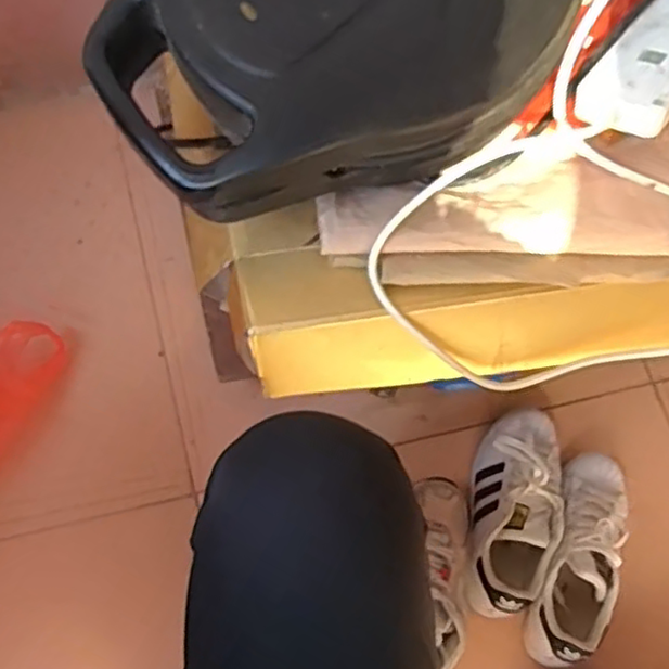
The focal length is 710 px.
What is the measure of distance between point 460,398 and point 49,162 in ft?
2.113

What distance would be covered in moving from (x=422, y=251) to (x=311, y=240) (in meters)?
0.101

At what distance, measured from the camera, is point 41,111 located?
39.69 inches

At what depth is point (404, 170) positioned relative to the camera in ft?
2.039

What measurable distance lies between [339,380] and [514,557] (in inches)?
14.10

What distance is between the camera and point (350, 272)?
64.6cm

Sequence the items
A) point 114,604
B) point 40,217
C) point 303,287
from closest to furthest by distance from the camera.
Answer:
point 303,287
point 114,604
point 40,217

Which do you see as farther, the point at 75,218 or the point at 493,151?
the point at 75,218

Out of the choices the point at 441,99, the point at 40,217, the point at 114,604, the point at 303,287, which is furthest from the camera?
the point at 40,217

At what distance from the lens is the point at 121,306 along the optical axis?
0.927m

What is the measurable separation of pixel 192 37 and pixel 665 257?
0.436m

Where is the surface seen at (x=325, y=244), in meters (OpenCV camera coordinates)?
(-0.009, -0.078, 0.633)

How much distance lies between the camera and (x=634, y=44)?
2.150 ft

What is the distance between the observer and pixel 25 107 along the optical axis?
1011 mm

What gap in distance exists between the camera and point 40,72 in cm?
97.7

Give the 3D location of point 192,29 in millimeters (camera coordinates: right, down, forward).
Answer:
(-115, -242, 581)

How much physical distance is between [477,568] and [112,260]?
0.602 m

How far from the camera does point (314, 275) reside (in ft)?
2.111

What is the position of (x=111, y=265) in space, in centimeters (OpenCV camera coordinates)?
(-30.1, -9.3, 94.0)

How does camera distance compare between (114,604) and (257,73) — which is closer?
(257,73)

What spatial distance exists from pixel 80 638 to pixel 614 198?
73.3 centimetres

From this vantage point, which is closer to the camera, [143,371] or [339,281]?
[339,281]

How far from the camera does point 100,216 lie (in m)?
0.957
